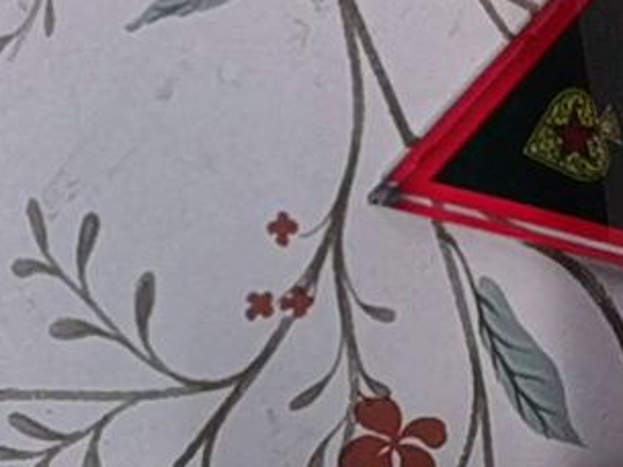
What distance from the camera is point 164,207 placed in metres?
0.090

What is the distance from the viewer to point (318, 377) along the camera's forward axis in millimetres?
92

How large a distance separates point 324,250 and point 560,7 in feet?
0.153

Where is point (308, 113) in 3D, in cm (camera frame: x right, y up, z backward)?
(0.0, 1.6, -9.1)

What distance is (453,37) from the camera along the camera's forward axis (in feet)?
0.300

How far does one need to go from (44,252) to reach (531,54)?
7.0cm

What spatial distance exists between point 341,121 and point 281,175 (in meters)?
0.010

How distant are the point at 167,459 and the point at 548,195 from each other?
2.45 inches

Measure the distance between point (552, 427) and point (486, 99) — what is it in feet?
0.154

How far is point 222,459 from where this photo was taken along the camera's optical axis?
9.1 centimetres

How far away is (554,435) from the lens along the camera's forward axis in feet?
0.308

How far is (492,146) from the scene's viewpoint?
0.289 feet

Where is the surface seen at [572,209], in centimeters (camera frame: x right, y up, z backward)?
(3.5, 0.3, -8.9)

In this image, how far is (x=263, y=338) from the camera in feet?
0.299

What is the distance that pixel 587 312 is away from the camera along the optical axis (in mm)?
94

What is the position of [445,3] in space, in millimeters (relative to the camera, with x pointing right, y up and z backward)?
(18, 32, -91)

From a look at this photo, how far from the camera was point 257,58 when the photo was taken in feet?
0.295
